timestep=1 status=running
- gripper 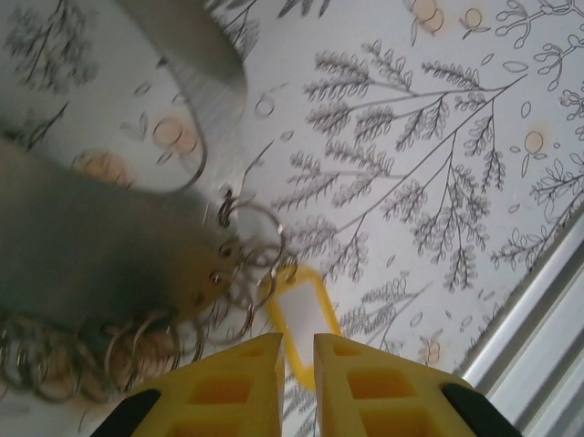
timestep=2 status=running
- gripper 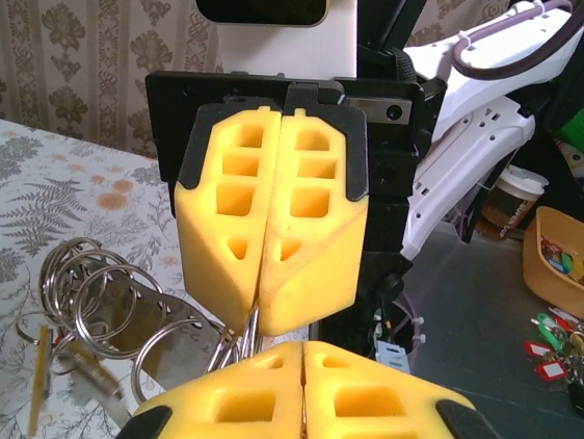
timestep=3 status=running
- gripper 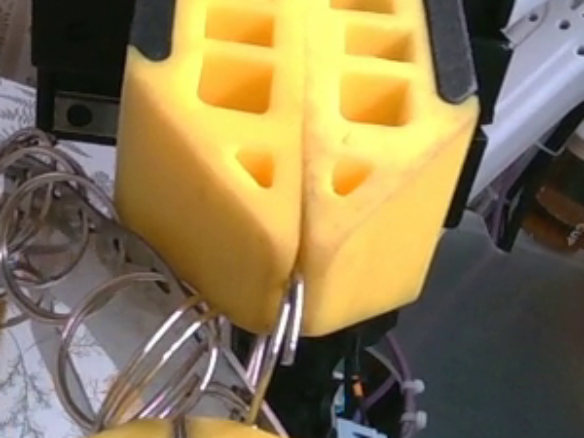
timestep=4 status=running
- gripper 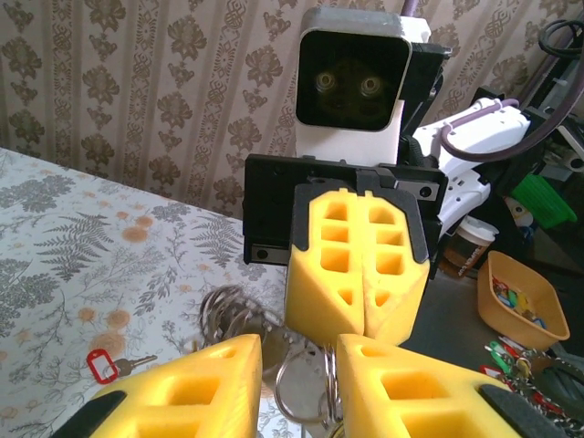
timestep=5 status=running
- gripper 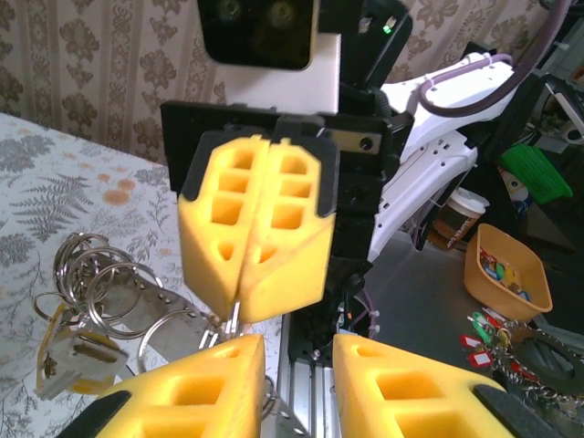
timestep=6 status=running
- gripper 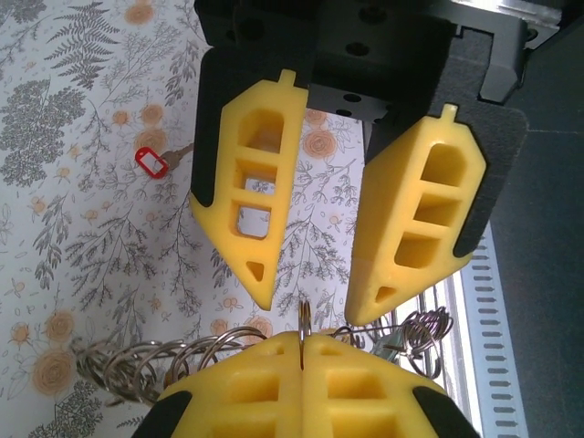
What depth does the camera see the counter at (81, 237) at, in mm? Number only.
385
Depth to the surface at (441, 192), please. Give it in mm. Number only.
92
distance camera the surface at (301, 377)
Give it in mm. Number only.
68
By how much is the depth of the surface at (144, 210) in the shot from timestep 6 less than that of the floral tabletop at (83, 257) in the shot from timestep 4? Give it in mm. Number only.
135
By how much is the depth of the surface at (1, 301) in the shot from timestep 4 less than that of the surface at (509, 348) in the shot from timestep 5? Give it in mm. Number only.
190
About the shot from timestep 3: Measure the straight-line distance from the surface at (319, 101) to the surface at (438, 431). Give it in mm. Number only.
518
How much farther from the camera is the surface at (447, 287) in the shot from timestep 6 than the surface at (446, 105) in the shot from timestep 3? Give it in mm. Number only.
251
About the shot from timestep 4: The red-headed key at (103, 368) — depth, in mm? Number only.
410
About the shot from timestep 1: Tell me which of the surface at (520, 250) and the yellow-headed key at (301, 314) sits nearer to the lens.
yellow-headed key at (301, 314)
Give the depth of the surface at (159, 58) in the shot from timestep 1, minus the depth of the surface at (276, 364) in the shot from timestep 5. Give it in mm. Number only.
-358
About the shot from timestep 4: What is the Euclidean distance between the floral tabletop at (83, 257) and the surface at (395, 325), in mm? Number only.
544
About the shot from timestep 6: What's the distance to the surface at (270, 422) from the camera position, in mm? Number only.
56
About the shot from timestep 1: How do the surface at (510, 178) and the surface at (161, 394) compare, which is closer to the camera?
surface at (161, 394)
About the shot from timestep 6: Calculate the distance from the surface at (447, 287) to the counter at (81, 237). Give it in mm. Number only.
392
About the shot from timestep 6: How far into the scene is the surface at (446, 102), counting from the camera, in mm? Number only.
86
